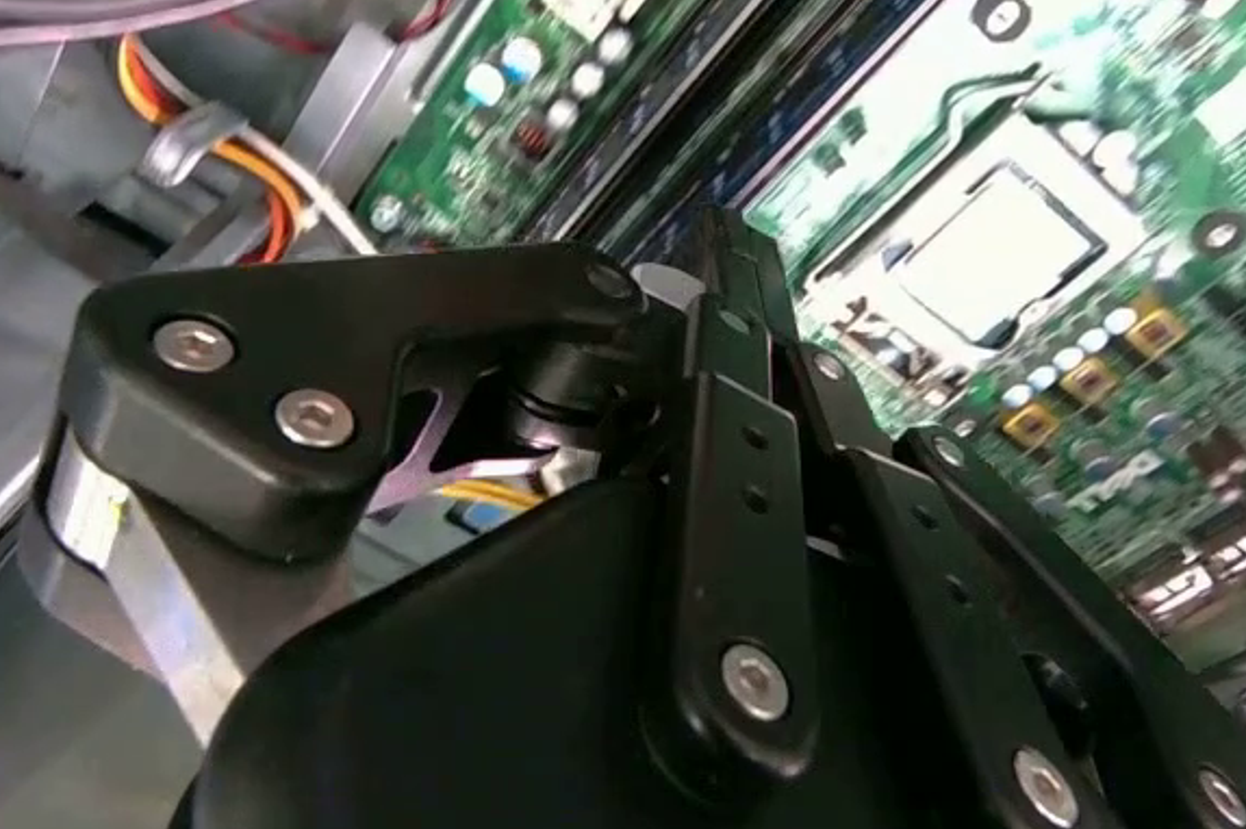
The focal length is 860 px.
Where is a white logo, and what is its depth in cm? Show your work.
Pixel: (1145, 465)
Edges: (1076, 508), (1156, 456)
Apparent size = sqrt((1156 - 1076)^2 + (508 - 456)^2) = 95 px
Actual size ≈ 2.5 cm
Distance = focal length * actual size / apparent size = 860 * 2.5 / 95 = 22.6 cm
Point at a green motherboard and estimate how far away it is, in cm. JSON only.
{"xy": [1066, 231], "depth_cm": 18.9}
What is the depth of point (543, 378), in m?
0.111
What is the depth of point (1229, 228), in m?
0.191
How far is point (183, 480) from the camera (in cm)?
7.1
